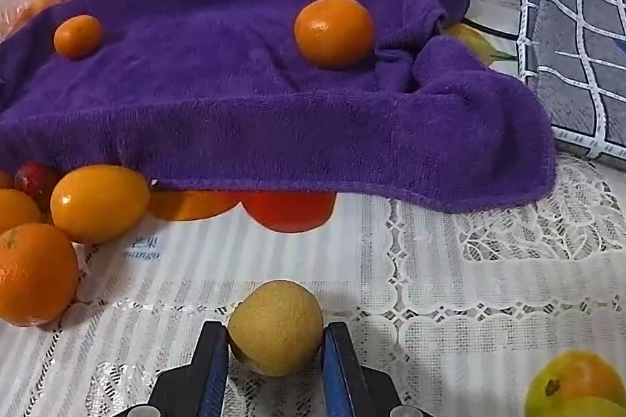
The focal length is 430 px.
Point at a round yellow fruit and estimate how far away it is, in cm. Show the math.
Location: (275, 335)
Edge pixels: (244, 364), (313, 295)
Span in pixels = √((313 - 244)² + (364 - 295)²) = 98 px
Actual span ≈ 2.6 cm
Distance from the camera = focal length × actual span / span in pixels = 430 × 2.6 / 98 = 11.4 cm
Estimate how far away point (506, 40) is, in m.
0.245
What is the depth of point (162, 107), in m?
0.163
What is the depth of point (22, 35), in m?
0.301
